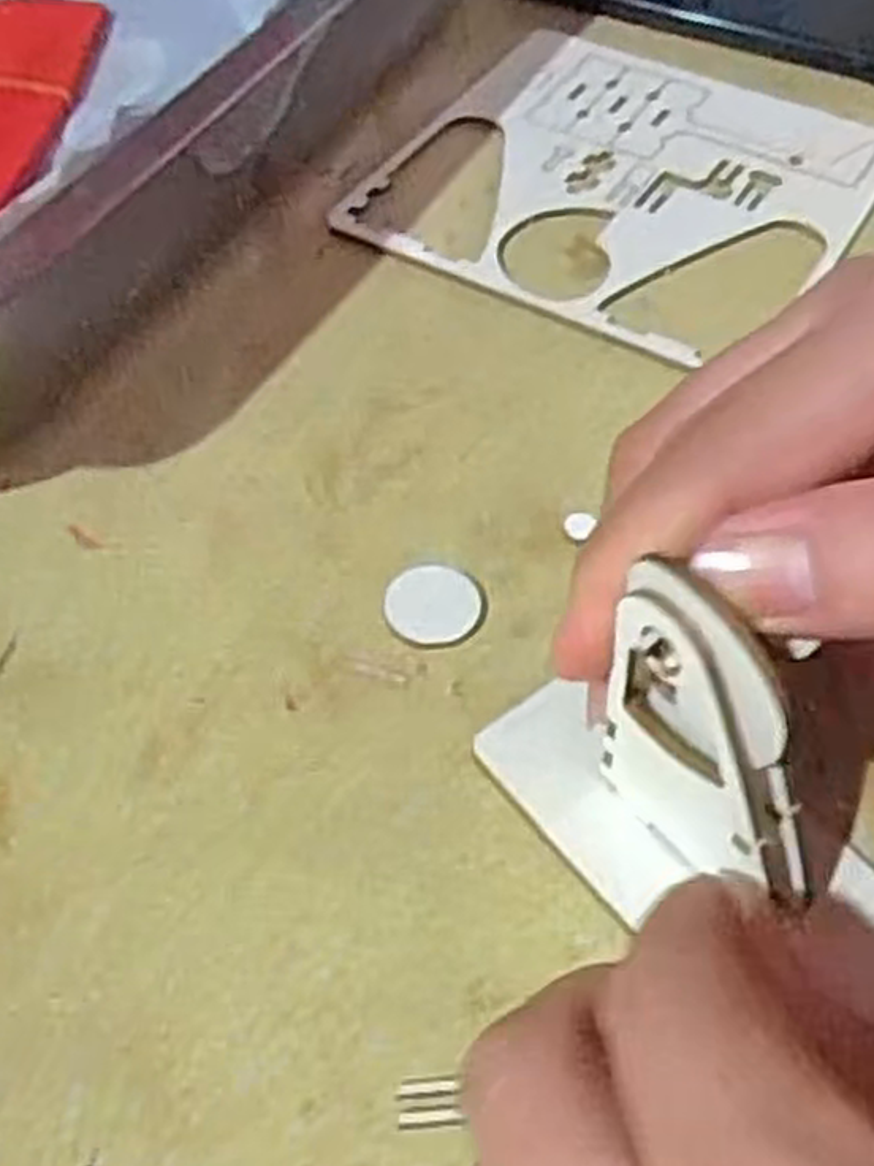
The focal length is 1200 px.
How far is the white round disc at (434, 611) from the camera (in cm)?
28.0
